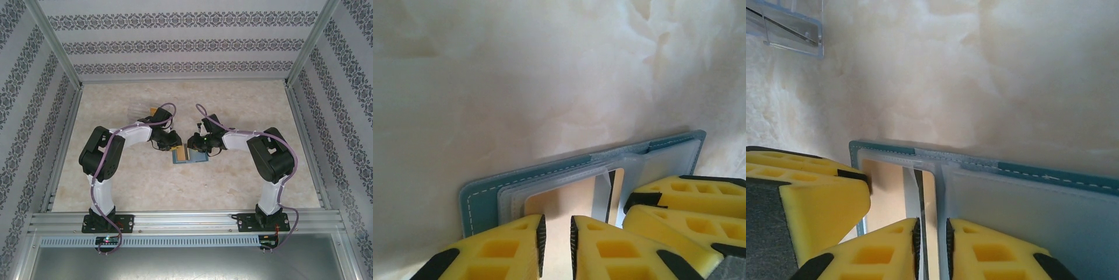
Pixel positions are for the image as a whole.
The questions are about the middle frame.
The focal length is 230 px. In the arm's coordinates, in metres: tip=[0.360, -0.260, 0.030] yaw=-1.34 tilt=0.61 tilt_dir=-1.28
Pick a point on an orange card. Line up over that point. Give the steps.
Orange card: at (559, 201)
Going straight down, the gripper lands at: (547, 214)
Error right in the picture ~ 0.007 m
Error up in the picture ~ 0.003 m
Picture right, in the arm's axes = (cos(yaw), sin(yaw)) = (cos(-1.34), sin(-1.34)) = (0.229, -0.973)
Picture up, in the arm's axes = (-sin(yaw), cos(yaw)) = (0.973, 0.229)
Move = error right * picture right + error up * picture up = 0.007 * (0.229, -0.973) + 0.003 * (0.973, 0.229) = (0.005, -0.006) m
Target = tip + move = (0.360, -0.260) + (0.005, -0.006) = (0.365, -0.266) m
Distance to move = sqrt(0.005**2 + (-0.006)**2) = 0.008 m
Lined up to begin with (within 0.02 m)? 0.008 < 0.02, so yes
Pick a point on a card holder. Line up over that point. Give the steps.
Card holder: at (480, 201)
Going straight down, the gripper lands at: (547, 214)
Error right in the picture ~ -0.025 m
Error up in the picture ~ 0.015 m
Picture right, in the arm's axes = (cos(yaw), sin(yaw)) = (cos(-1.34), sin(-1.34)) = (0.229, -0.973)
Picture up, in the arm's axes = (-sin(yaw), cos(yaw)) = (0.973, 0.229)
Move = error right * picture right + error up * picture up = -0.025 * (0.229, -0.973) + 0.015 * (0.973, 0.229) = (0.009, 0.028) m
Target = tip + move = (0.360, -0.260) + (0.009, 0.028) = (0.369, -0.232) m
Distance to move = sqrt(0.009**2 + 0.028**2) = 0.029 m
Lined up to begin with (within 0.02 m)? 0.029 >= 0.02, so no
